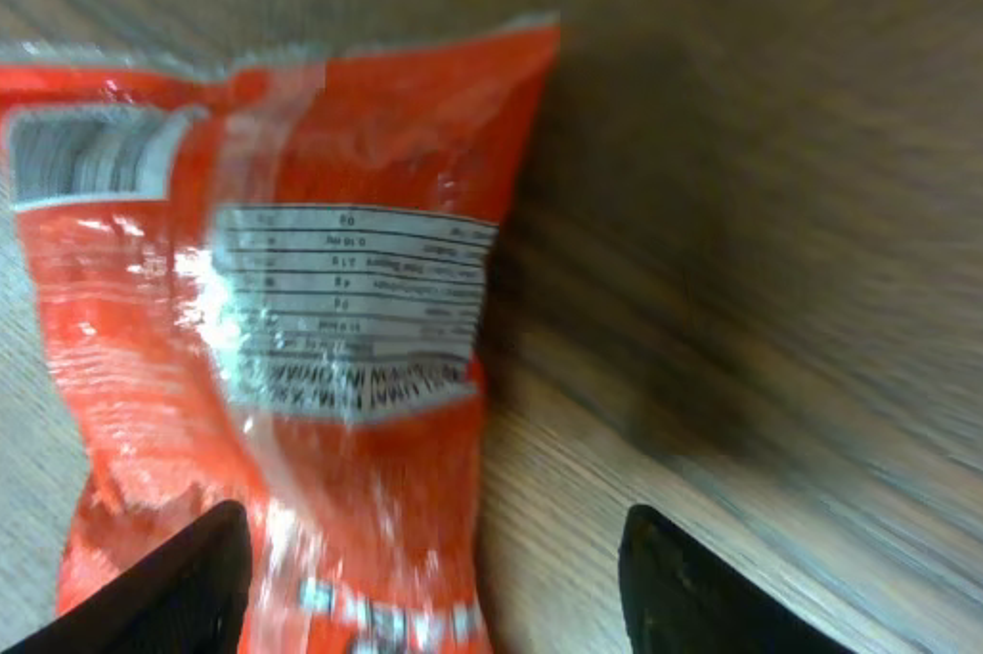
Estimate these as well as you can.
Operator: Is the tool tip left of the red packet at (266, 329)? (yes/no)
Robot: no
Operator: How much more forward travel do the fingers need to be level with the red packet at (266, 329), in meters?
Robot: To be level with the red packet at (266, 329), the gripper must still advance 0.006 m.
